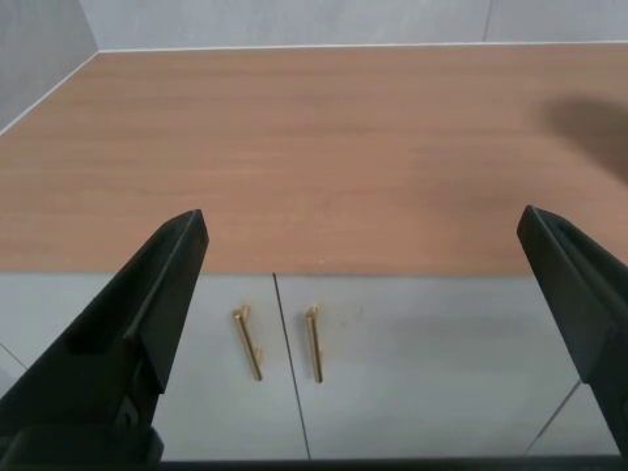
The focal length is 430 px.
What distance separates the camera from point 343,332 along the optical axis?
0.51 m

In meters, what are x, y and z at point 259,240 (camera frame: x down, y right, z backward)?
(0.005, -0.055, -0.437)

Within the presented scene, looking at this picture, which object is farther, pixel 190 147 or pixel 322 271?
pixel 190 147

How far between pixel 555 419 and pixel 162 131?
2.556 feet

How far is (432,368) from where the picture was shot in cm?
57.6

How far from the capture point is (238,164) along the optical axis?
0.55 m

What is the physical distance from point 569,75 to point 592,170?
309mm

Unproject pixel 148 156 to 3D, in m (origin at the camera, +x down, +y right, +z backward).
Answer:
(-0.104, -0.217, -0.571)

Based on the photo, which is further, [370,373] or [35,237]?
[370,373]

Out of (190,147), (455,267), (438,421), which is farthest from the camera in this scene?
(438,421)

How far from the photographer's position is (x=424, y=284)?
1.401 feet

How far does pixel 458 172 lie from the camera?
50.9 centimetres

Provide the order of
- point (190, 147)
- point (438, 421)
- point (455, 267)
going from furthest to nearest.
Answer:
1. point (438, 421)
2. point (190, 147)
3. point (455, 267)

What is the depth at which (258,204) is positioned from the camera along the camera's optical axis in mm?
482

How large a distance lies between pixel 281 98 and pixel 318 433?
0.62m

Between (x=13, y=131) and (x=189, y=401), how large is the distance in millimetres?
497

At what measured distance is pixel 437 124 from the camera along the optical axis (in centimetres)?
59.6

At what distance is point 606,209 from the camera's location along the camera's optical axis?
1.463 ft

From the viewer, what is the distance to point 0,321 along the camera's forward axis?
1.815 feet

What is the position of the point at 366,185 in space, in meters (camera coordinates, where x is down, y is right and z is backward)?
(-0.059, 0.062, -0.499)

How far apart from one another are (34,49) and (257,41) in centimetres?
38.0

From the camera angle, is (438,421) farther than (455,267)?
Yes

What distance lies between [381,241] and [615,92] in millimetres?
525
